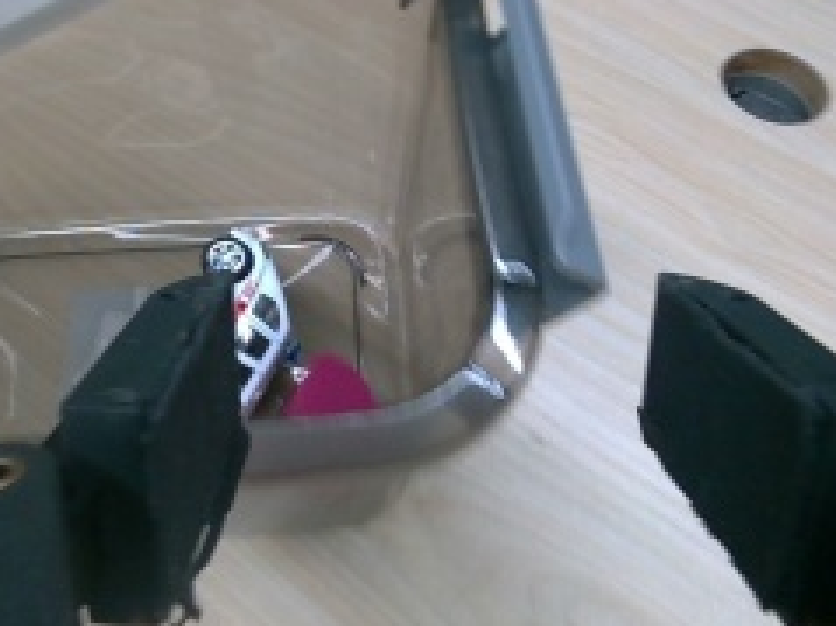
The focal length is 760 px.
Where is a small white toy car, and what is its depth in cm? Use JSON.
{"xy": [236, 253], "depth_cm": 25.2}
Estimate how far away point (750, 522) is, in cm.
7.7
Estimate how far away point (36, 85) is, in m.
0.260
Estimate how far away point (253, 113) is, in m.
0.275
